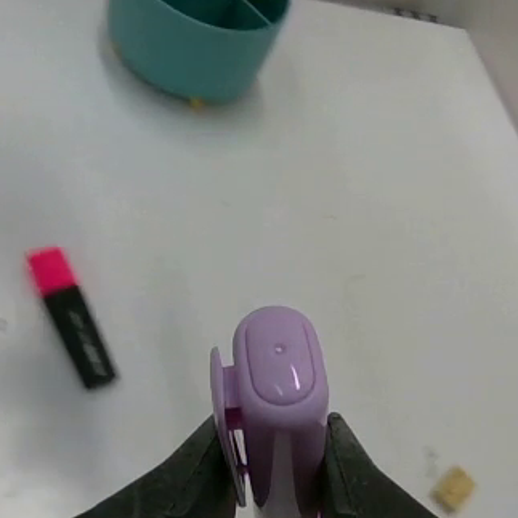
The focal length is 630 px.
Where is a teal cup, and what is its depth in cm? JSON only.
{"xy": [198, 29], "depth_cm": 48.8}
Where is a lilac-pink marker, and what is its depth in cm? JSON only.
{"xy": [283, 376], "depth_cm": 10.0}
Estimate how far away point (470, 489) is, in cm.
50.4
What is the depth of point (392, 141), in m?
0.672
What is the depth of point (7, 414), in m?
0.394
